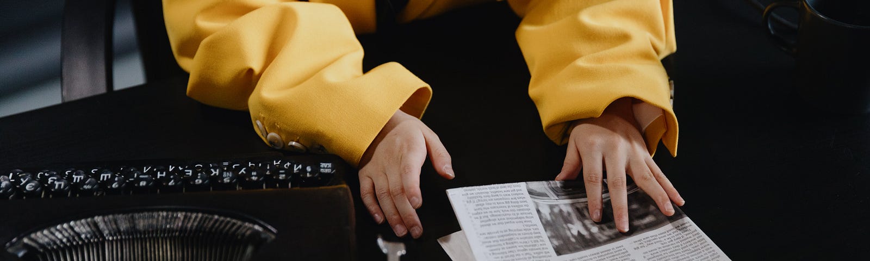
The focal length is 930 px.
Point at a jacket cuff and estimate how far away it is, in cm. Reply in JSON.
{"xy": [337, 111], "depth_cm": 86.8}
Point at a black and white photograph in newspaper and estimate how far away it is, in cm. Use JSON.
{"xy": [578, 222], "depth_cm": 79.1}
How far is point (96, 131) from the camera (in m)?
0.920
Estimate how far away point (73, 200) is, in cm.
74.5
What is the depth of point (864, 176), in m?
0.848
